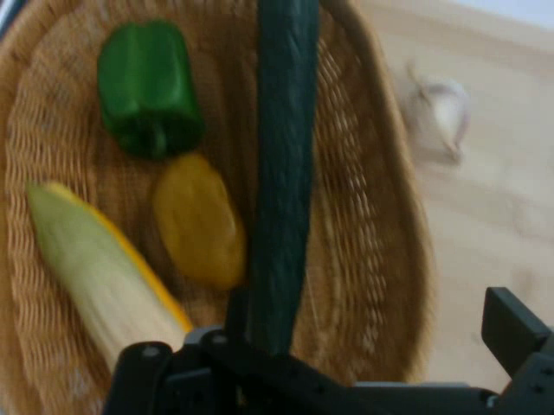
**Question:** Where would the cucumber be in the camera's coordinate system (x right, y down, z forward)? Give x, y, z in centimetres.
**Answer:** (0.6, -10.4, 29.4)

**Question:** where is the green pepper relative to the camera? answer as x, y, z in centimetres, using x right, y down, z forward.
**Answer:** (-8.1, -6.1, 33.5)

